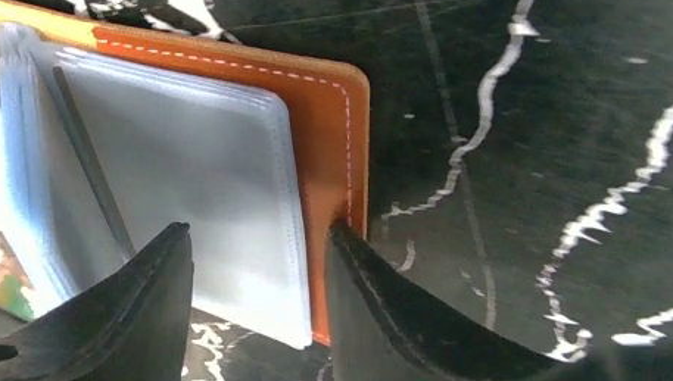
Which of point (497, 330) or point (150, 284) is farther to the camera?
point (497, 330)

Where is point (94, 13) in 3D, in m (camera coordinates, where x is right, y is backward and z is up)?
(-0.051, -0.129, 0.038)

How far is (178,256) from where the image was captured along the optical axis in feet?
0.404

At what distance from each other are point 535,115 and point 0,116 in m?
0.108

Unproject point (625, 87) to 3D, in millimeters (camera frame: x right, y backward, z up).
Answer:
(43, -100, 16)

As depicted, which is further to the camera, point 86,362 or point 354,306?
point 354,306

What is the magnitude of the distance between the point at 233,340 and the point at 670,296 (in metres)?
0.145

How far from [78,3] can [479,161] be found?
0.088 m

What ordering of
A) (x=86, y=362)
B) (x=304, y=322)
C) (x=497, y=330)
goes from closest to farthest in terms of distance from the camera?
(x=86, y=362), (x=497, y=330), (x=304, y=322)

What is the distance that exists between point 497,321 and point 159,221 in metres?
0.090

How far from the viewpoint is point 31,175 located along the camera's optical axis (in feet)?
0.432

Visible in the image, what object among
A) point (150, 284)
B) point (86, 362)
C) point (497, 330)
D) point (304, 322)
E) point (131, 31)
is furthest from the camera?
point (304, 322)

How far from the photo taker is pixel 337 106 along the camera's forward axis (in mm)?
122

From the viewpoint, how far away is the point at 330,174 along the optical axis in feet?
0.447

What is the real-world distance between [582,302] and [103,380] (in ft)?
0.351

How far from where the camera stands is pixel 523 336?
0.160m

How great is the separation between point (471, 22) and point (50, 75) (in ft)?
0.311

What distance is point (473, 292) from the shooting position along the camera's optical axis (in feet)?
0.507

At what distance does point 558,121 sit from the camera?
4.31 inches

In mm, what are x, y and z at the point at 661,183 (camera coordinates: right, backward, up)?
(53, -112, 1)

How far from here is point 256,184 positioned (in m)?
0.144

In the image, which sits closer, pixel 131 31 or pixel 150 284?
pixel 150 284

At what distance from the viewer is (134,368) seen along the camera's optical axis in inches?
3.26
